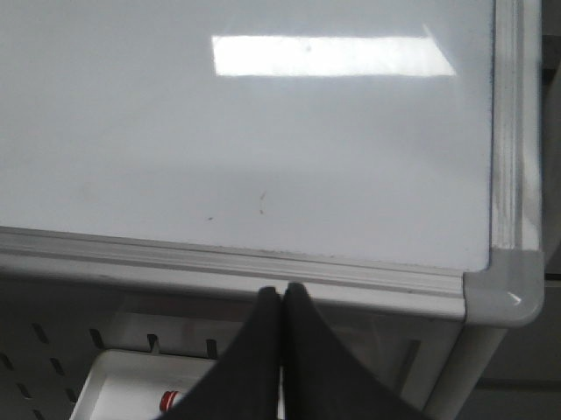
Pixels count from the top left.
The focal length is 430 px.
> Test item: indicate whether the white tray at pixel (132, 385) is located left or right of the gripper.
left
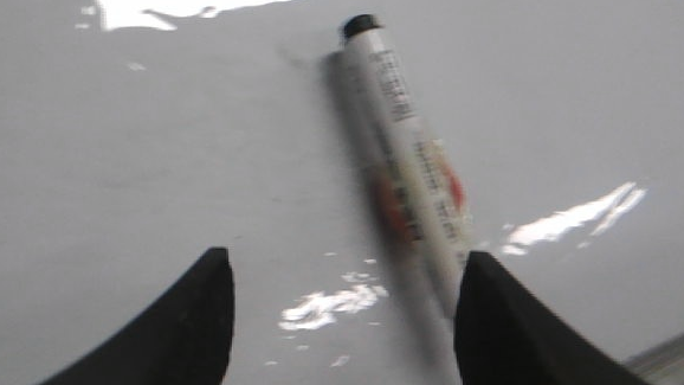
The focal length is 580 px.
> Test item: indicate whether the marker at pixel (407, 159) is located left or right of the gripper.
right
